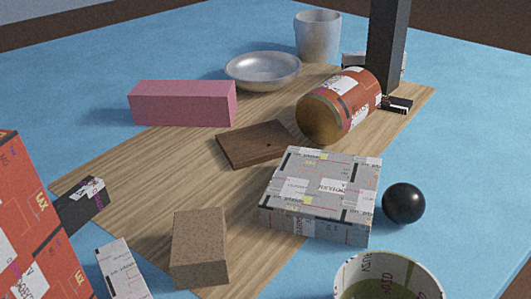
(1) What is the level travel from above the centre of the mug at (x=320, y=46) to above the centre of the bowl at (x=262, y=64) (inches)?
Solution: About 6.2 inches.
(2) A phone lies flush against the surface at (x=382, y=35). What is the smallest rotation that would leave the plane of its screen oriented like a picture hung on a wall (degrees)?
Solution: About 0°.
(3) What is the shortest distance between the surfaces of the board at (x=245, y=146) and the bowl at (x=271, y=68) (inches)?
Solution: About 3.0 inches.
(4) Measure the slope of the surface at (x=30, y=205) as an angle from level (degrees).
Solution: About 90°.
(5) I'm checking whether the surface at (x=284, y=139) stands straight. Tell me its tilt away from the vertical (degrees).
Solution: About 90°.
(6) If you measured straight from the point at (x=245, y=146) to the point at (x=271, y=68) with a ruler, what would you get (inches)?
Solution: About 10.0 inches.
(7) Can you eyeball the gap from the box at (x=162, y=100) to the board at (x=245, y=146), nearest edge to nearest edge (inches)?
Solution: About 0.9 inches.
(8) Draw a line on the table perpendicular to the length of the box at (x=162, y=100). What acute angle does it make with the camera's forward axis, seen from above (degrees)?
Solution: About 7°.
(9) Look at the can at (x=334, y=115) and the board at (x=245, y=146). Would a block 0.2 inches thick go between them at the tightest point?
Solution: Yes.
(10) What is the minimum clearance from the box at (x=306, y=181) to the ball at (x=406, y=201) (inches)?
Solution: About 0.2 inches.
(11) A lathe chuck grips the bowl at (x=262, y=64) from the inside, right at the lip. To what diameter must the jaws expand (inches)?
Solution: About 4.9 inches.
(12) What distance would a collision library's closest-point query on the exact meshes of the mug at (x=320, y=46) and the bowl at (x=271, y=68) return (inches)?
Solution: About 1.9 inches.
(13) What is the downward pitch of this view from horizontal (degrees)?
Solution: About 34°.
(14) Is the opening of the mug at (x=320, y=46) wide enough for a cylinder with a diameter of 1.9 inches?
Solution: Yes.
